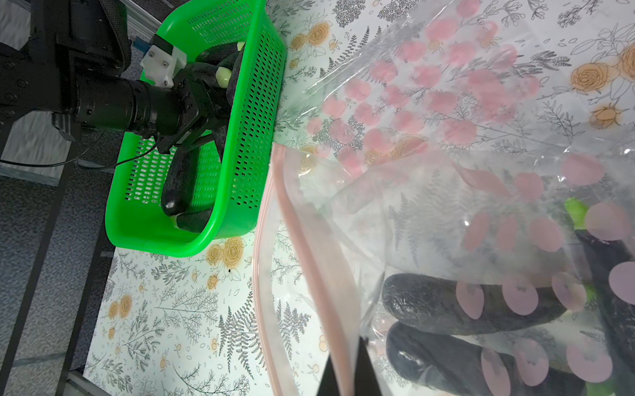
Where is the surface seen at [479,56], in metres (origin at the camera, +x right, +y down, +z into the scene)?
(0.182, -0.147, 0.297)

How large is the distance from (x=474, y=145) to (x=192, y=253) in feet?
1.088

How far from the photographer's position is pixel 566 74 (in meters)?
0.248

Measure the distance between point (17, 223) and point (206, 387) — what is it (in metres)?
0.458

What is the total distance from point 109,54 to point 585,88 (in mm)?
467

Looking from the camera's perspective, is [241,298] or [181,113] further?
[241,298]

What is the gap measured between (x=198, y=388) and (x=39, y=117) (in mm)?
553

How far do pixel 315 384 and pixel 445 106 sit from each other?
12.84 inches

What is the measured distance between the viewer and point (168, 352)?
469 mm

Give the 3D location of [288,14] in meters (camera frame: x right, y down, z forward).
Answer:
(-0.048, -0.300, 0.496)

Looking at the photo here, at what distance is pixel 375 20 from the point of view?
1.275 feet

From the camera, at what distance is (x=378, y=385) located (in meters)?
0.072

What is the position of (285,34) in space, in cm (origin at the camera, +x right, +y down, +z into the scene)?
(-5.2, -26.2, 48.9)

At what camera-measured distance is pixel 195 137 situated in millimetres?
410

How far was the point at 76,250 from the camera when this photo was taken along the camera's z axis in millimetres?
629

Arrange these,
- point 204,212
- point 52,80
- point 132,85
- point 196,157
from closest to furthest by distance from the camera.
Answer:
point 52,80, point 132,85, point 204,212, point 196,157

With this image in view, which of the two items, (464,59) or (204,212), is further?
(204,212)

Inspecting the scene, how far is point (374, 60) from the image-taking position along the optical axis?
375 mm

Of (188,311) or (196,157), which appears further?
(196,157)

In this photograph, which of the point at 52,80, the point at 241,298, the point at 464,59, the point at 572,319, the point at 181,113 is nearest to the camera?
the point at 572,319

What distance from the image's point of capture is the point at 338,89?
39.9cm

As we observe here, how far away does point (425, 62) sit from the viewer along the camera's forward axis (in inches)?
13.08

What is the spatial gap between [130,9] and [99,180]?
368mm
